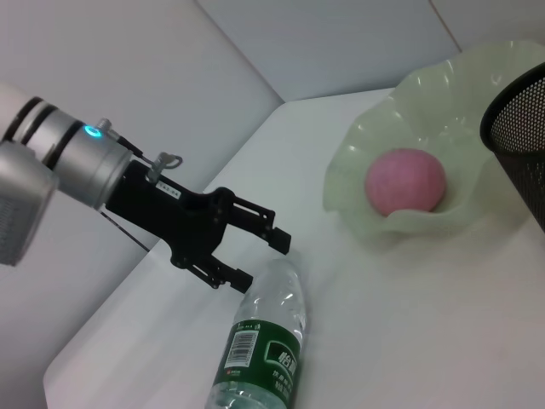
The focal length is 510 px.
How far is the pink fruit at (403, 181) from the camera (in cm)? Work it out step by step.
Real span ≈ 6.5 cm
Opposite edges: (365, 186), (445, 176)
Span in the image = √((445 - 365)² + (186 - 176)²) = 81 px
Distance from the camera = focal length · real span / span in the image = 510 · 6.5 / 81 = 40.9 cm
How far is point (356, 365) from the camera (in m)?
0.380
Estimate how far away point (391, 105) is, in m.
0.514
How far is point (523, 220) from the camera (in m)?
0.370
